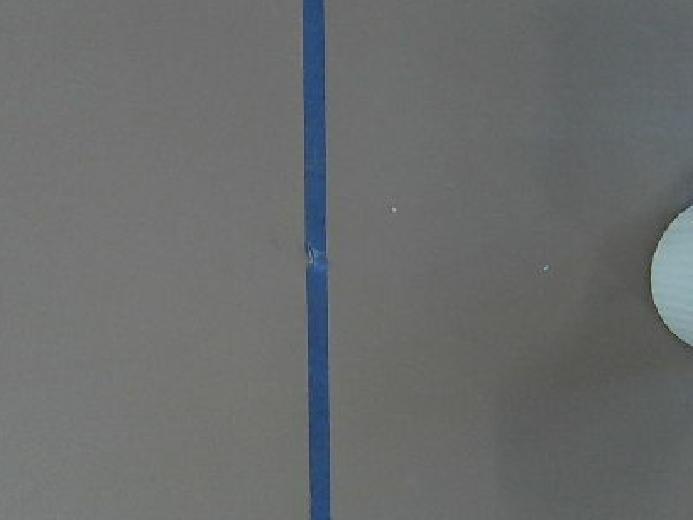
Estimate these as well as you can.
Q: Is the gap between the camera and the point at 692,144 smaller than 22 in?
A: Yes.
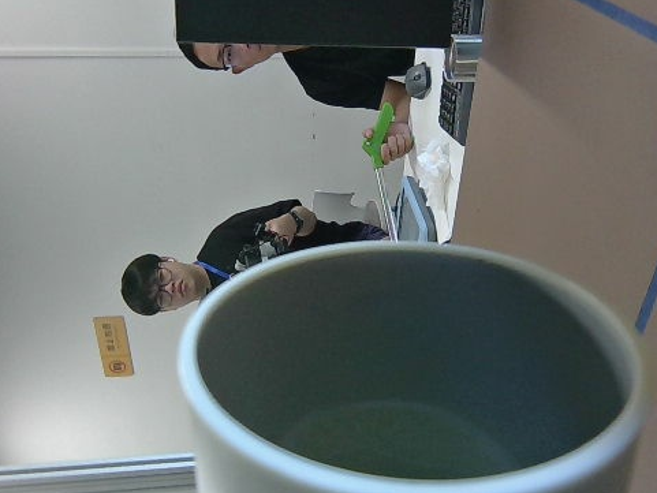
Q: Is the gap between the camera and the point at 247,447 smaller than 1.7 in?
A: No.
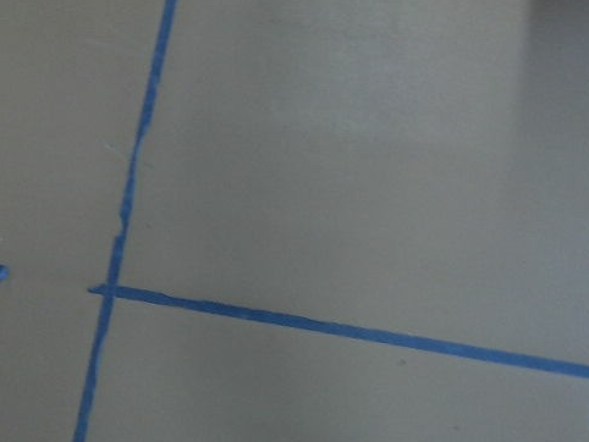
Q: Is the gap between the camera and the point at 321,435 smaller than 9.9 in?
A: No.
